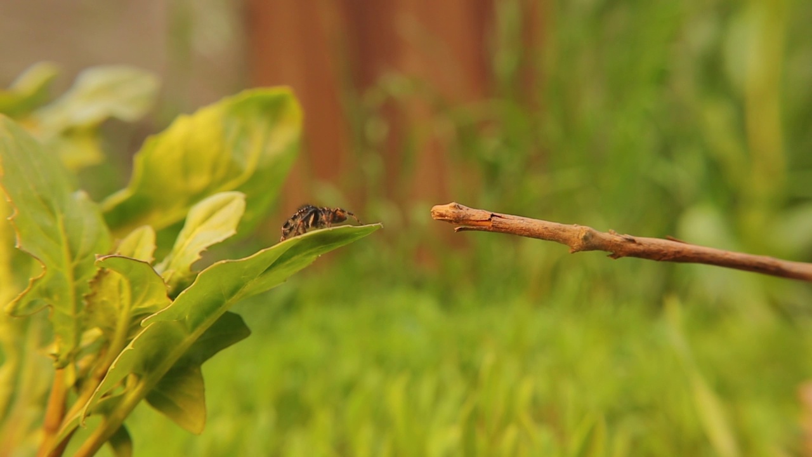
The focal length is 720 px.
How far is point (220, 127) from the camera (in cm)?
9.7
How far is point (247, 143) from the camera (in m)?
0.10
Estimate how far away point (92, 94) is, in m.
0.14
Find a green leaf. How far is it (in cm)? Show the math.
Pixel: (208, 309)
Endpoints: (86, 404), (379, 223)
Size in the image = sqrt((379 - 86)^2 + (404 - 223)^2) = 344 px
True size ≈ 3.3 cm
Depth = focal length * true size / size in the image = 720 * 3.3 / 344 = 6.9 cm
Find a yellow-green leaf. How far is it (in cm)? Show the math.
Pixel: (212, 161)
Endpoints: (104, 214), (299, 114)
Size in the image = sqrt((299 - 104)^2 + (214 - 114)^2) = 219 px
True size ≈ 3.0 cm
Depth = focal length * true size / size in the image = 720 * 3.0 / 219 = 9.9 cm
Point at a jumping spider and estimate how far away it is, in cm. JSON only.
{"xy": [313, 219], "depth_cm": 9.3}
